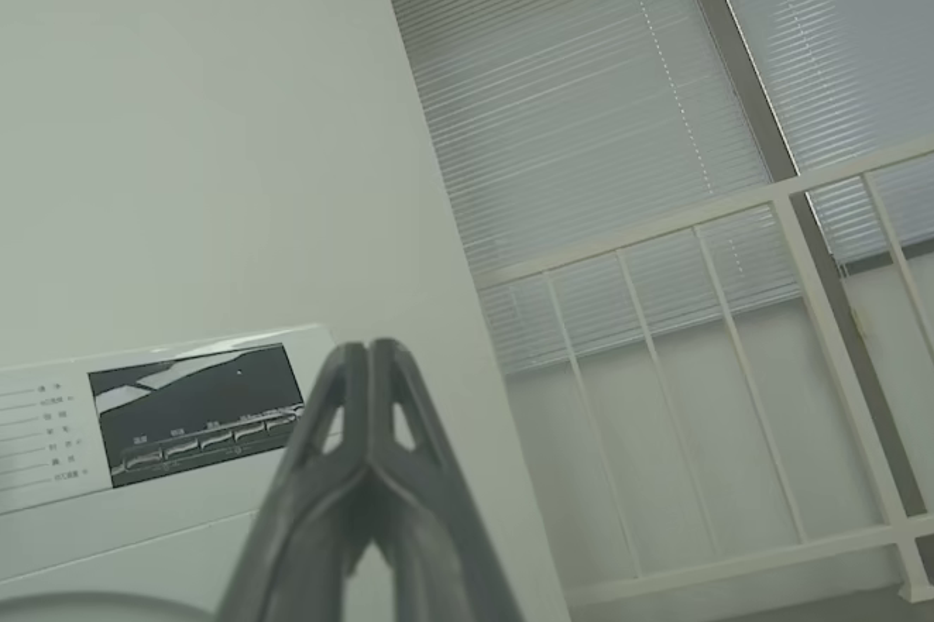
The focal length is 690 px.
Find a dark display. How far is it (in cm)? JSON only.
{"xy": [196, 408], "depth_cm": 50.9}
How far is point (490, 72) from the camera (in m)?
1.70
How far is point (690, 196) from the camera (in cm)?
157.3
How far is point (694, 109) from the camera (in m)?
1.56
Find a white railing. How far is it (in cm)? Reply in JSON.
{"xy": [890, 254], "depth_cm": 146.6}
